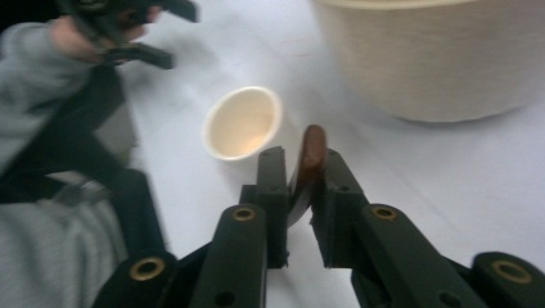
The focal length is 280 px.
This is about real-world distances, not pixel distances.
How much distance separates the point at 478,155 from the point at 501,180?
0.02m

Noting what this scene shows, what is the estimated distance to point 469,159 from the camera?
7.49 inches

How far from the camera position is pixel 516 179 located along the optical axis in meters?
0.17

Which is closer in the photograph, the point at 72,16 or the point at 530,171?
the point at 530,171

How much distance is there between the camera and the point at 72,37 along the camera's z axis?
1.069 feet

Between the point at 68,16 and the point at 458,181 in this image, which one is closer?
the point at 458,181

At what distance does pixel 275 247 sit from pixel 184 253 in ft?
0.63

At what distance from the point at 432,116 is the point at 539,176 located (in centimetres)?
7.1

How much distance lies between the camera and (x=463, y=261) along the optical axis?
0.17 meters

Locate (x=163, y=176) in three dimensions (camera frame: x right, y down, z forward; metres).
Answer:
(-0.115, 0.024, 0.297)

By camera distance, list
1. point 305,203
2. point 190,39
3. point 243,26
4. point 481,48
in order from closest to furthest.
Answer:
point 305,203, point 481,48, point 243,26, point 190,39

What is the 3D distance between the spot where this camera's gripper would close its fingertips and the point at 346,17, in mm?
82

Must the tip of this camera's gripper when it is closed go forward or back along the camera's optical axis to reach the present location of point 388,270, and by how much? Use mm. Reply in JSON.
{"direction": "back", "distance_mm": 58}

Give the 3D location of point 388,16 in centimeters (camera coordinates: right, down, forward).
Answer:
(5.2, -6.2, 12.5)

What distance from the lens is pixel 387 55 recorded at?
0.15 metres

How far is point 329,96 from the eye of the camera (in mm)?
260

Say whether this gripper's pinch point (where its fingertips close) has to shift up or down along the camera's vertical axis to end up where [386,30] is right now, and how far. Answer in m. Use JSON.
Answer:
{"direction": "up", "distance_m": 0.065}

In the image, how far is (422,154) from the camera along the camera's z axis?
0.668 feet

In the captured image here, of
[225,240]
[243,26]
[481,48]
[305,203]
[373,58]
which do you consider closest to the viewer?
[225,240]

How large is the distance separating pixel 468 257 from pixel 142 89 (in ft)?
1.31

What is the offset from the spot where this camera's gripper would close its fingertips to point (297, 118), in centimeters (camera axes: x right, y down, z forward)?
(1.5, -3.9, 15.1)

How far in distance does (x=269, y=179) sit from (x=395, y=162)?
0.507 ft

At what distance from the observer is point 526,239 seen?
161 mm

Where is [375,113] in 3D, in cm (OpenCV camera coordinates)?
(8.7, -3.4, 23.3)

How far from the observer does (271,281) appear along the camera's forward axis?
0.21 metres

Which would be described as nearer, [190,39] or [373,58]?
[373,58]

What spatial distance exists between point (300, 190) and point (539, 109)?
202 mm
